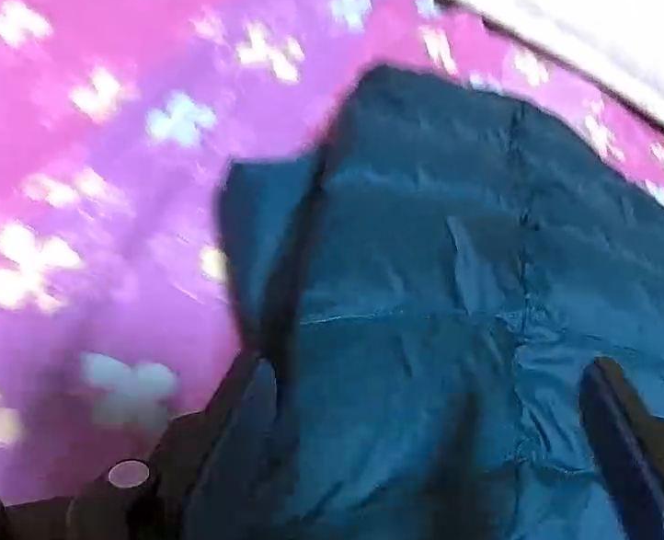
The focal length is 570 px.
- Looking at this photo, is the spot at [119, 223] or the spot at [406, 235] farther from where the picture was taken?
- the spot at [119, 223]
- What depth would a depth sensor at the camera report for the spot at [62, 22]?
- around 29.1 centimeters
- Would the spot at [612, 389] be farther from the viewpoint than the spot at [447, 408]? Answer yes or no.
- no
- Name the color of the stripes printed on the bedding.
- It has flowers, not stripes.
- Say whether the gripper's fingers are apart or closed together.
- The gripper's fingers are spread apart.
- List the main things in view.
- A dark teal quilted garment, a pink and purple flowered sheet, and dark gripper fingers are in view.
